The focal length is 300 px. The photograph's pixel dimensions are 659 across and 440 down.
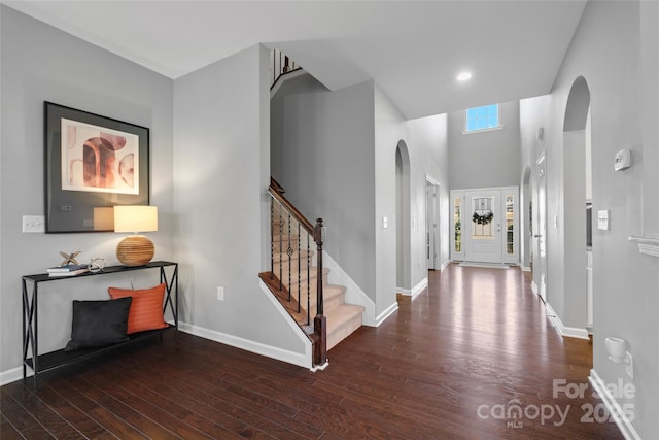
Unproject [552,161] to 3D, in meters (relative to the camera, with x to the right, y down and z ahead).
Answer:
(2.61, -0.69, 3.53)

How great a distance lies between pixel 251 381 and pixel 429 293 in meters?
3.54

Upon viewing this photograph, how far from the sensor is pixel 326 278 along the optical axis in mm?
3725

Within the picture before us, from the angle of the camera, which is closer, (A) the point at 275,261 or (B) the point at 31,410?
(B) the point at 31,410

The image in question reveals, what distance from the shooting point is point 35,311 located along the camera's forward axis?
85.7 inches

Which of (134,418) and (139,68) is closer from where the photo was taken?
(134,418)

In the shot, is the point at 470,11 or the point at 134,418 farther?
the point at 470,11

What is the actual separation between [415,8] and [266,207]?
2.01m

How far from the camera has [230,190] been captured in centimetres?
294

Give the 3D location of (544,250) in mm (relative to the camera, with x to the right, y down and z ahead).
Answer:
(2866, 412, 4020)

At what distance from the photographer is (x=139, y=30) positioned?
102 inches

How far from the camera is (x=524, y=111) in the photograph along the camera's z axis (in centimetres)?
625

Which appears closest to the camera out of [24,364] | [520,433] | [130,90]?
[520,433]

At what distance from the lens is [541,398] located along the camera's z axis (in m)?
2.00

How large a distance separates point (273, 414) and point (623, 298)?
7.03ft

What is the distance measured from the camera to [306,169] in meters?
3.94

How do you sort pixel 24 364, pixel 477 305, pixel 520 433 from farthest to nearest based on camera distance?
pixel 477 305, pixel 24 364, pixel 520 433

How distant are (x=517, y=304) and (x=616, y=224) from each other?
2.89 m

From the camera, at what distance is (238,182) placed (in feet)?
9.46

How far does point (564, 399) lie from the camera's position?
2.00 metres

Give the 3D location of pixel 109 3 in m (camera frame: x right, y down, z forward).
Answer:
(-1.65, -1.63, 2.26)

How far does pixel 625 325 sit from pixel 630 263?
0.36 m

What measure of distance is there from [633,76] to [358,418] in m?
2.39
